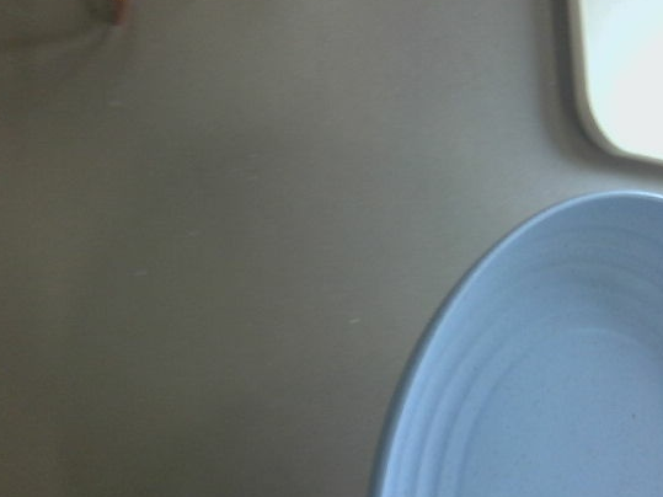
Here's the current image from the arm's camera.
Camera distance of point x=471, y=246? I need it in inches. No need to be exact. I'd estimate 13 inches.
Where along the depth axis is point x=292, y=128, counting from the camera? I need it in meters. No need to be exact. 0.29 meters, roughly.
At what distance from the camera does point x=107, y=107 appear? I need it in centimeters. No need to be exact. Around 24 centimeters.
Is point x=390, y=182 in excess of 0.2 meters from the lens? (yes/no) Yes
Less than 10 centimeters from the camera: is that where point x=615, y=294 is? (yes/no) No
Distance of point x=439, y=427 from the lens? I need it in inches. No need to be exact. 7 inches.
